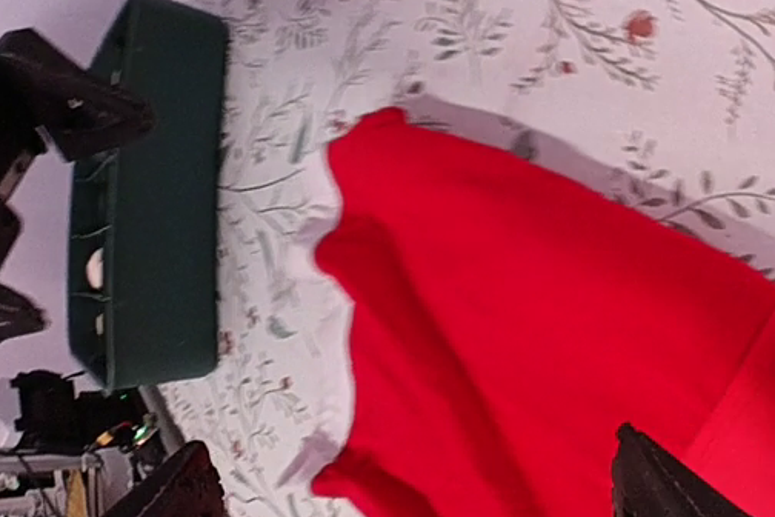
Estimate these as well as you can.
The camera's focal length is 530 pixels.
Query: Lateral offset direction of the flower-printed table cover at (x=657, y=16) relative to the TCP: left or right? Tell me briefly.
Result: Right for the flower-printed table cover at (x=657, y=16).
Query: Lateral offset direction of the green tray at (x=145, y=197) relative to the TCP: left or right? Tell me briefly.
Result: Left for the green tray at (x=145, y=197).
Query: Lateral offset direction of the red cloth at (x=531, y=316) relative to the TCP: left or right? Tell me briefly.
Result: Right for the red cloth at (x=531, y=316).
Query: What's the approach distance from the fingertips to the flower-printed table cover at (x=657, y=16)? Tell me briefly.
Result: Around 97 mm forward.
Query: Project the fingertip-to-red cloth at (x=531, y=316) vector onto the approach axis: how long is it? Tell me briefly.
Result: The red cloth at (x=531, y=316) is 71 mm ahead.
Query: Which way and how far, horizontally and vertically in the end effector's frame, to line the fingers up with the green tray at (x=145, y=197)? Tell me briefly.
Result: The gripper should go 178 mm left and 49 mm down.
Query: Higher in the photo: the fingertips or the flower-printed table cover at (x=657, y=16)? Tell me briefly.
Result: The flower-printed table cover at (x=657, y=16) is higher in the photo.
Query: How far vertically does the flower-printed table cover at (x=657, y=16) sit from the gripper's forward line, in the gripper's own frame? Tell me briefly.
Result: Go 78 mm up.
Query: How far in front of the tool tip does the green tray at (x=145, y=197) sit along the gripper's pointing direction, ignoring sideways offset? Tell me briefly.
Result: 233 mm along the approach axis.
